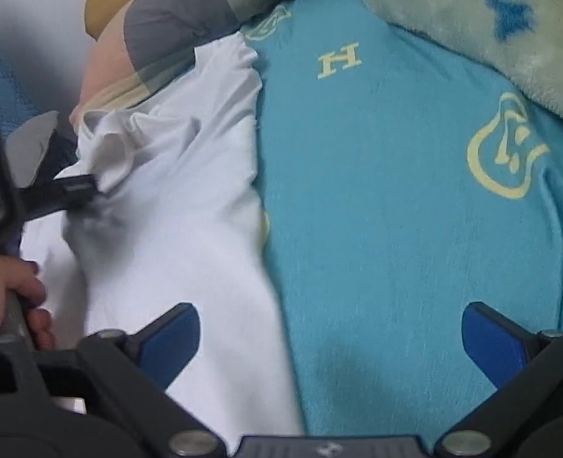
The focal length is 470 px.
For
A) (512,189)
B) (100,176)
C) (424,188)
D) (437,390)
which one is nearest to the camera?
(437,390)

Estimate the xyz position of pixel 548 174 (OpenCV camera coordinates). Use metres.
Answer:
(0.125, -0.024, 0.193)

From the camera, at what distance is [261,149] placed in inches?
14.36

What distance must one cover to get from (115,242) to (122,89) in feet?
1.14

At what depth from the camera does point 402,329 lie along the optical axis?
0.661ft

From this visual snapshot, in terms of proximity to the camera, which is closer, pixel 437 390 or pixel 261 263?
pixel 437 390

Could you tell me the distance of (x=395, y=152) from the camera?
0.930 feet

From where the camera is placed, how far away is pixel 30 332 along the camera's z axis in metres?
0.29

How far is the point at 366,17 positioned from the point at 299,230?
10.57 inches

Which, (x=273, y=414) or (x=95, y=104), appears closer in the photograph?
(x=273, y=414)

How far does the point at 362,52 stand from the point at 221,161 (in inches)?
6.54

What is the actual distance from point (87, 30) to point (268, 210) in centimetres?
81.1

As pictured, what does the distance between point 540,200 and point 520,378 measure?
15.1cm

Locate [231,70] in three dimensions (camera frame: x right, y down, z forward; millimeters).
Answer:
(-50, -151, 430)

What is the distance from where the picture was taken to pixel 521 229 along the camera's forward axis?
0.20 metres

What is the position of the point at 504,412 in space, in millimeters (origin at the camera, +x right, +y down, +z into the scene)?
(34, 29, 63)

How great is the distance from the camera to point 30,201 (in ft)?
1.02

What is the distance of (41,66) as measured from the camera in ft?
3.58

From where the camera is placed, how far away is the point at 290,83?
41.2 centimetres

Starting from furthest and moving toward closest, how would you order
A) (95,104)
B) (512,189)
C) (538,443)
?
(95,104), (512,189), (538,443)

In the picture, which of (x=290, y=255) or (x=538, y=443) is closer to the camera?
(x=538, y=443)

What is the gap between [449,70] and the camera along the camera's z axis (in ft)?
1.00

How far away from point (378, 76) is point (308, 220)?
14.5cm
